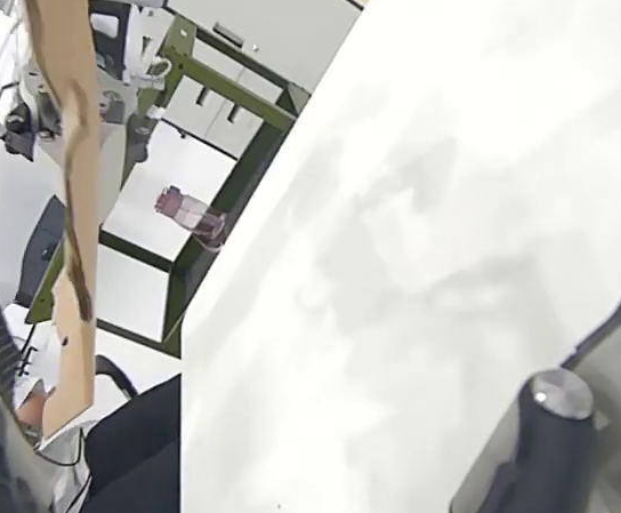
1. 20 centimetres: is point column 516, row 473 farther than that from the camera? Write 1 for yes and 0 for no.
0
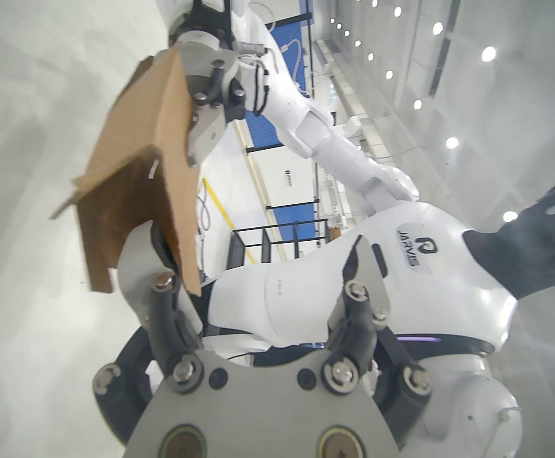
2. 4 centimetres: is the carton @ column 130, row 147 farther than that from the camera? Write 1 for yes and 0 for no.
1
